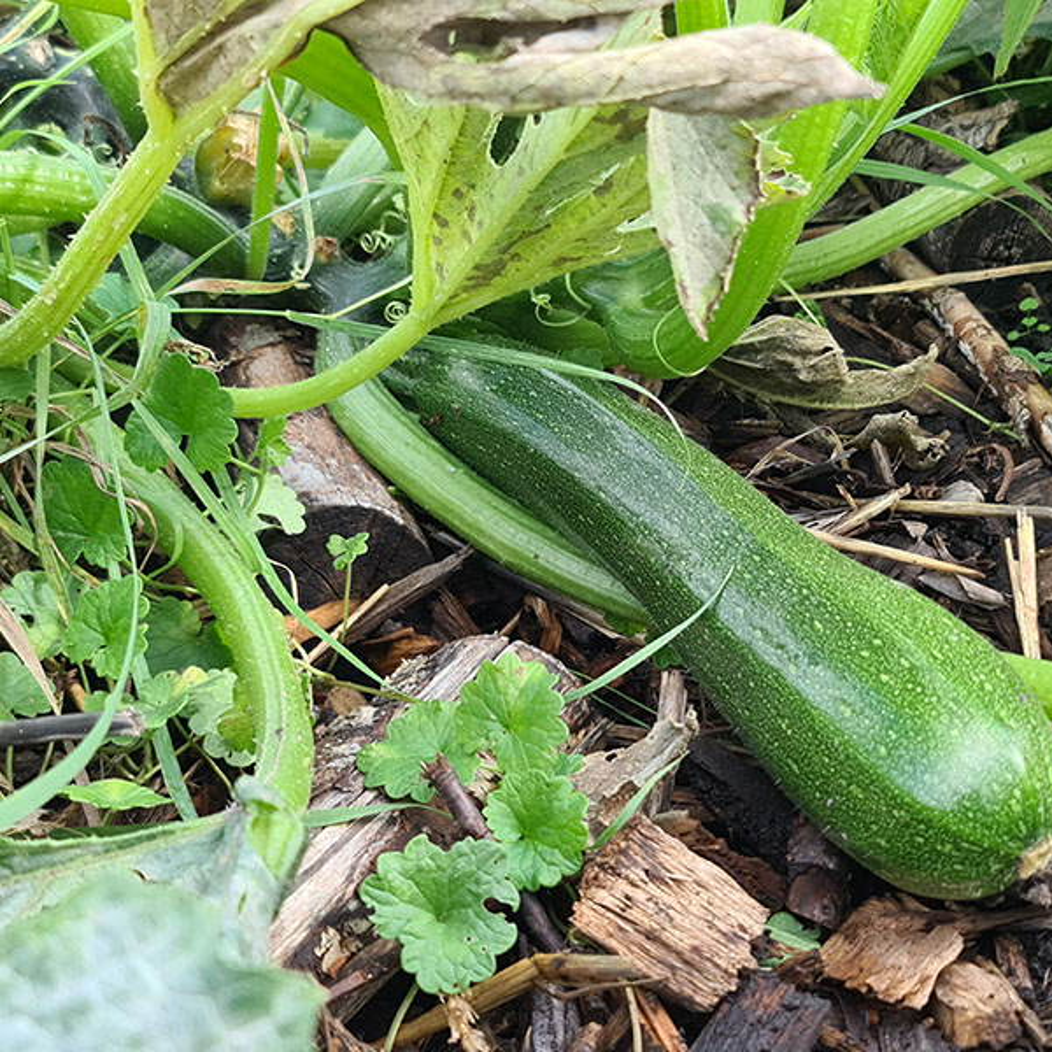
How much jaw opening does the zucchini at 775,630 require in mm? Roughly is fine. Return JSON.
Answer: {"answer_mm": 57}
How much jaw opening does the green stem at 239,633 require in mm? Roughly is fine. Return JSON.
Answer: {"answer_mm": 17}
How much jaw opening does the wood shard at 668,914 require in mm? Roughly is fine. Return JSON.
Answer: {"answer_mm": 35}
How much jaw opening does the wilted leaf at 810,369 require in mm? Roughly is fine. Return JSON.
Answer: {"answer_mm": 28}
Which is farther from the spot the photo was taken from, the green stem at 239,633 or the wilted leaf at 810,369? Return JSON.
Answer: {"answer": "wilted leaf"}
